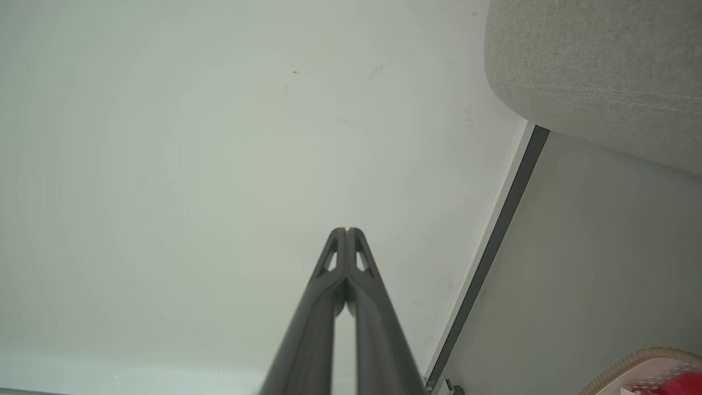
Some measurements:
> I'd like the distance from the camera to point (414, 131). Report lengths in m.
0.611 m
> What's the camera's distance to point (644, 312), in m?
0.402 m
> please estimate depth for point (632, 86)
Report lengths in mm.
165 mm
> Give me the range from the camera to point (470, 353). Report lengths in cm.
87.8 cm
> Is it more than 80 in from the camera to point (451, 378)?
no
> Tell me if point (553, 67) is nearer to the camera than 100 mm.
no
